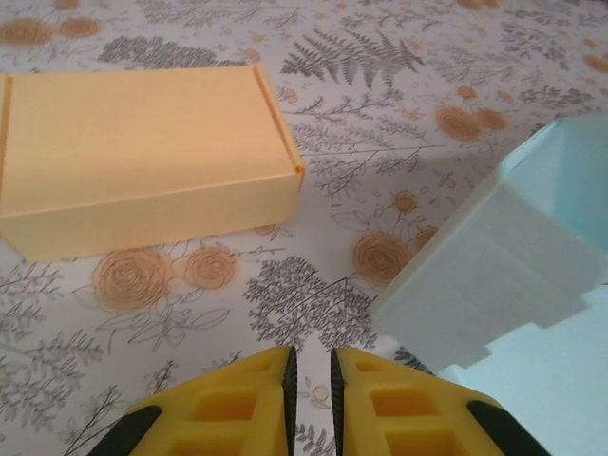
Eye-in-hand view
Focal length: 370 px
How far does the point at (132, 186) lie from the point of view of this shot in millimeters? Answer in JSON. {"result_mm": 180}
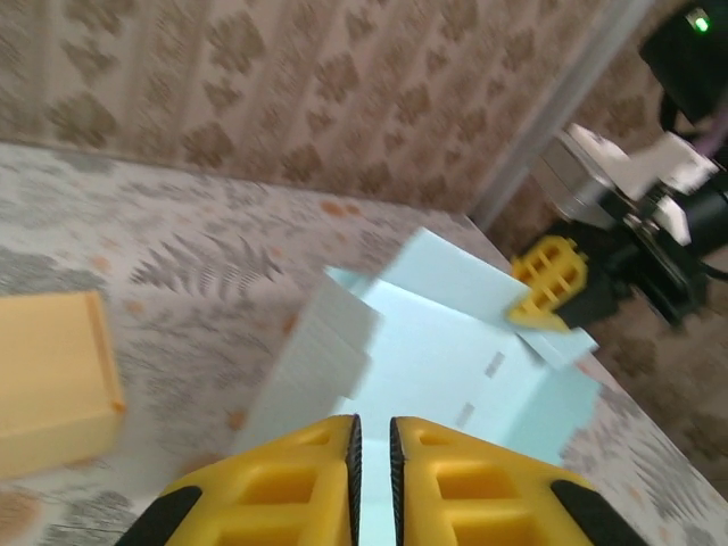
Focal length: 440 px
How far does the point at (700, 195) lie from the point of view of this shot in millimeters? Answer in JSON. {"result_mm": 235}
